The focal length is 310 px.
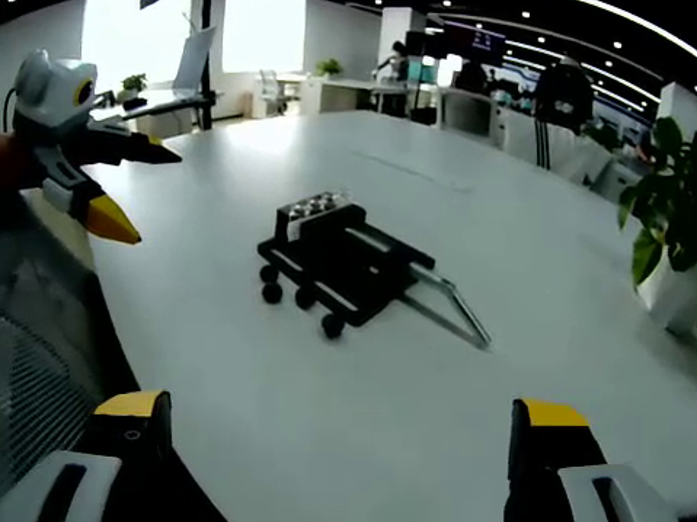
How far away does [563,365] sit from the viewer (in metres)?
0.234

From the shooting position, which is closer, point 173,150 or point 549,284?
point 549,284

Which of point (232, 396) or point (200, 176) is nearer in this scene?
point (232, 396)

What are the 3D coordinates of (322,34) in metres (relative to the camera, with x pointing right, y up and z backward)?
(-0.406, 3.868, -4.220)

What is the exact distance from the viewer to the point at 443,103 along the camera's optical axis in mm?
1896

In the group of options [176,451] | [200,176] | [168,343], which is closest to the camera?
[176,451]

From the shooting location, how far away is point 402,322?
0.272 m

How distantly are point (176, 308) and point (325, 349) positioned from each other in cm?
14.1

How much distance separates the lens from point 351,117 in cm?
108.3

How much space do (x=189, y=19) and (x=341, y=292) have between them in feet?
14.404

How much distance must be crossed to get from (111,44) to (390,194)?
4243 millimetres

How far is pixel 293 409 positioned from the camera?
193 millimetres

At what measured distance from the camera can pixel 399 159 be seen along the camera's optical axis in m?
0.675

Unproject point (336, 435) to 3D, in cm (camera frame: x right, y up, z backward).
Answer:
(-0.7, -11.5, -18.0)

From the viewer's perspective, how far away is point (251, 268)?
12.26 inches

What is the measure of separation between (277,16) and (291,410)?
207.02 inches

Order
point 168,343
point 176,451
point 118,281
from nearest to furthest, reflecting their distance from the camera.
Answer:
point 176,451 < point 168,343 < point 118,281

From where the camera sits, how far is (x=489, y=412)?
0.199 meters

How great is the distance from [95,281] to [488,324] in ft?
1.369

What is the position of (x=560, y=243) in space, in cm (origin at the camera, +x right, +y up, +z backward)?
(36.2, 2.6, -43.6)

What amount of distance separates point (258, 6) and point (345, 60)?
6.362 ft

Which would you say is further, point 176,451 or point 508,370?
point 508,370

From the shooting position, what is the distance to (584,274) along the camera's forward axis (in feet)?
1.206
